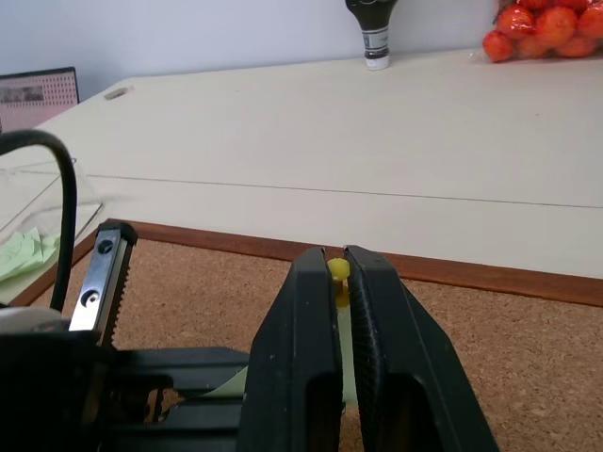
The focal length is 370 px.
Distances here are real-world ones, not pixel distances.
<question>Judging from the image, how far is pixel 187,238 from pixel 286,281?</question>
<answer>22.6 centimetres</answer>
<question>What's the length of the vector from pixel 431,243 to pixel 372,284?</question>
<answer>19.4 centimetres</answer>
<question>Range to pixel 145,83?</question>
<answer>79.5 centimetres</answer>
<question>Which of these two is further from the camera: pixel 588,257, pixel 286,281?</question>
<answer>pixel 588,257</answer>
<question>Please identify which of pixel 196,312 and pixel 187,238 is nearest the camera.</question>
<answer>pixel 196,312</answer>
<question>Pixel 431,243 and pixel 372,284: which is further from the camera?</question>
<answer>pixel 431,243</answer>
